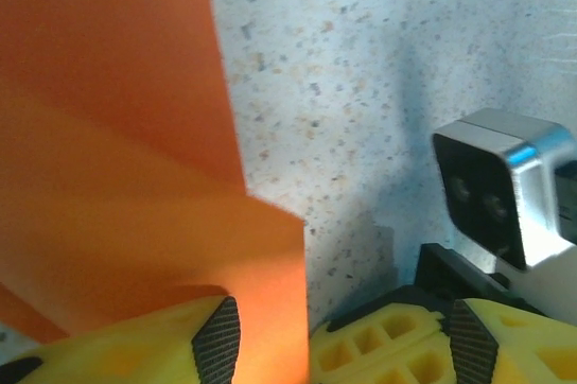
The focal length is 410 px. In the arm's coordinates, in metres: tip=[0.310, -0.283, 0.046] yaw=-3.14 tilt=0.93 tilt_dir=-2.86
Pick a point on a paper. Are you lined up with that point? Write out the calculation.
Paper: at (117, 156)
Spot straight below the gripper: (292, 292)
Error right in the picture: about -0.031 m
Error up in the picture: about 0.039 m
Picture right, in the arm's axes = (cos(yaw), sin(yaw)) = (cos(-3.14), sin(-3.14)) = (-1.000, -0.002)
Picture up, in the arm's axes = (-sin(yaw), cos(yaw)) = (0.002, -1.000)
Move = error right * picture right + error up * picture up = -0.031 * (-1.000, -0.002) + 0.039 * (0.002, -1.000) = (0.031, -0.039) m
Target = tip + move = (0.310, -0.283) + (0.031, -0.039) = (0.341, -0.322) m
Distance to move = sqrt(0.031^2 + (-0.039)^2) = 0.050 m
Lined up (within 0.02 m)? 0.050 >= 0.02, so no
